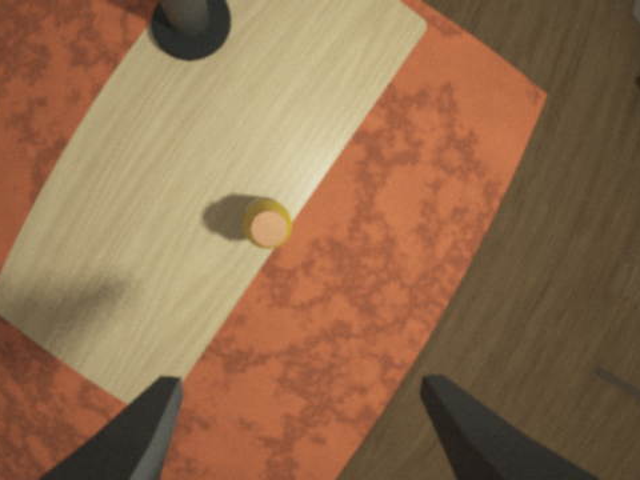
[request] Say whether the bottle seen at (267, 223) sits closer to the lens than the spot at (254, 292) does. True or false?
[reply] true
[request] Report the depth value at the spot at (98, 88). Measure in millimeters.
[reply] The depth is 431 millimetres.
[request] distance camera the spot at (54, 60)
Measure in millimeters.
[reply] Its depth is about 416 millimetres.
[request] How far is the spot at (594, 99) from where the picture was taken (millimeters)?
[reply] Estimated at 1452 millimetres.
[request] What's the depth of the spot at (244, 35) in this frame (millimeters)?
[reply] 450 millimetres from the camera.
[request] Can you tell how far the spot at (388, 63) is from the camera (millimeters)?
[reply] The spot at (388, 63) sits about 481 millimetres away.
